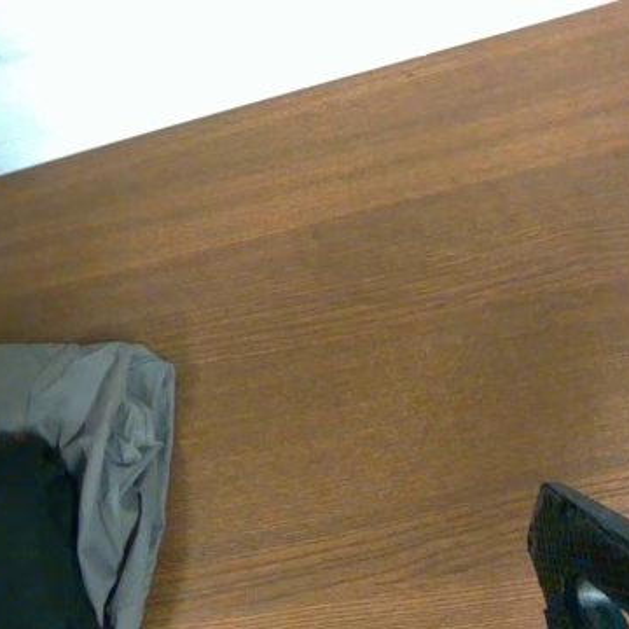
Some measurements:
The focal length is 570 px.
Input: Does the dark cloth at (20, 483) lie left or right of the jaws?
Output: left
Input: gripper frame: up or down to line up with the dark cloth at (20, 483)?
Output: down
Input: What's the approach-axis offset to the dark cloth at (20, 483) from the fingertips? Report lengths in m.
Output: 0.21m
